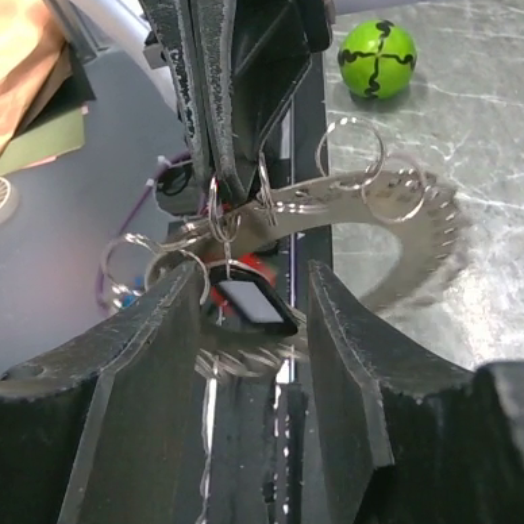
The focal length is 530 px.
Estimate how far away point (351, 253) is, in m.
0.491
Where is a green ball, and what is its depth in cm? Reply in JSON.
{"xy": [377, 54], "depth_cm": 53.3}
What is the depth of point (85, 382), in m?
0.067
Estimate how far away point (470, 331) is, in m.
0.426
